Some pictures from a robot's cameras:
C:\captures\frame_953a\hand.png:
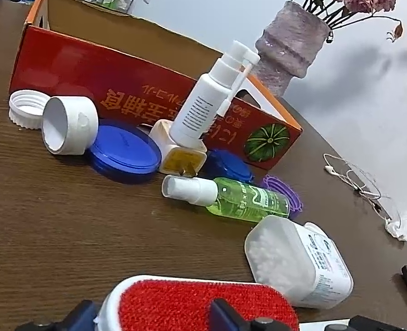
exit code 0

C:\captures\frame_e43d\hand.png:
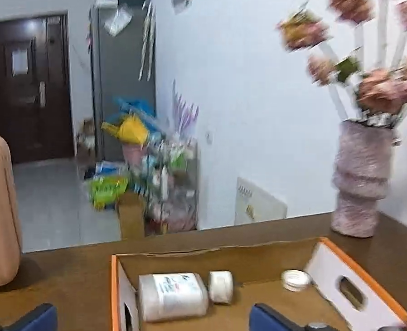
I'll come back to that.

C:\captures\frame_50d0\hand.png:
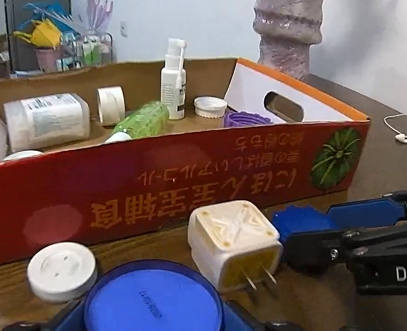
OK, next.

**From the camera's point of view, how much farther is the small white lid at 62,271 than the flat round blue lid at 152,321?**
3.5 centimeters

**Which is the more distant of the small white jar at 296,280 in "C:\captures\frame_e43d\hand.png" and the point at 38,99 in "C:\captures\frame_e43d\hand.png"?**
the point at 38,99 in "C:\captures\frame_e43d\hand.png"

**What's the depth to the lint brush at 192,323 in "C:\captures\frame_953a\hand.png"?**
14.1 centimeters

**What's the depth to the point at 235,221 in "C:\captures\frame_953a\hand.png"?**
29.7 centimeters

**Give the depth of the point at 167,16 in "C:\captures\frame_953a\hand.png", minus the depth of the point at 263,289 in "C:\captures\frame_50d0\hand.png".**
143.1 centimeters

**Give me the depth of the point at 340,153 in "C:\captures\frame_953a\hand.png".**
82.7 centimeters

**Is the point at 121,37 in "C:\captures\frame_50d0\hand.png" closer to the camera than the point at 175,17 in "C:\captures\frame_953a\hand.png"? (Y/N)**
N

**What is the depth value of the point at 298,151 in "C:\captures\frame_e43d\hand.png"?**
125.2 centimeters

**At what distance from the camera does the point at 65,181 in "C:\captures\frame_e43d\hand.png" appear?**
356.2 centimeters

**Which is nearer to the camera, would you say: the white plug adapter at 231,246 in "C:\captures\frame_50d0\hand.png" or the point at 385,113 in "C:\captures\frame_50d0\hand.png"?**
the white plug adapter at 231,246 in "C:\captures\frame_50d0\hand.png"

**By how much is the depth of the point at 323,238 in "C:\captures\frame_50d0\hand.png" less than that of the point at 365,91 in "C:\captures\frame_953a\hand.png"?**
61.7 centimeters

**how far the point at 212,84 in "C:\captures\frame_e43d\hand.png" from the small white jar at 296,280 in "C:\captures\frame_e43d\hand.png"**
158.2 centimeters

